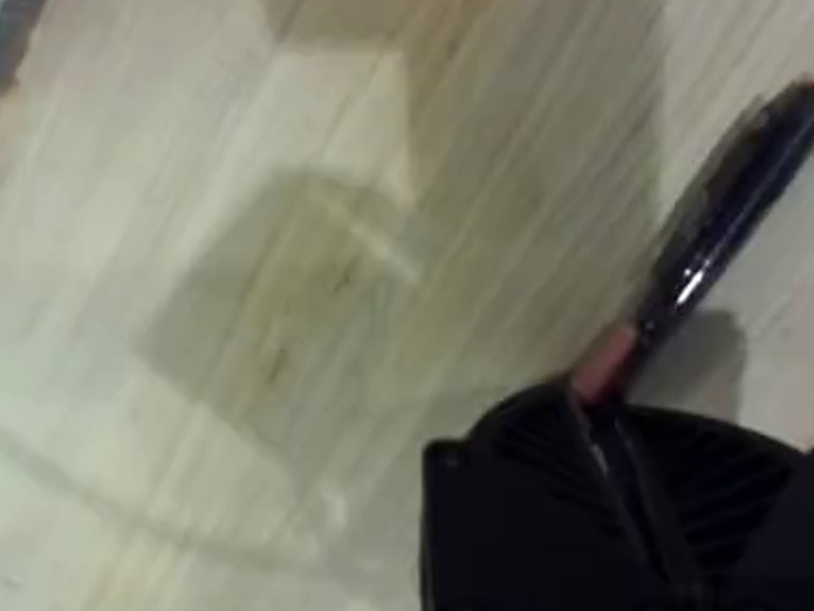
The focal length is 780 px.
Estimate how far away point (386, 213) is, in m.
0.189
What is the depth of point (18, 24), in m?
0.171
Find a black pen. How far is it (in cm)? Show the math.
Position in the image: (744, 179)
Edges: (674, 214), (731, 259)
Span in the image = sqrt((731 - 674)^2 + (259 - 214)^2) = 73 px
Real span: about 1.8 cm
Depth = focal length * real span / span in the image = 780 * 1.8 / 73 = 19.2 cm
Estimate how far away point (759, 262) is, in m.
0.198
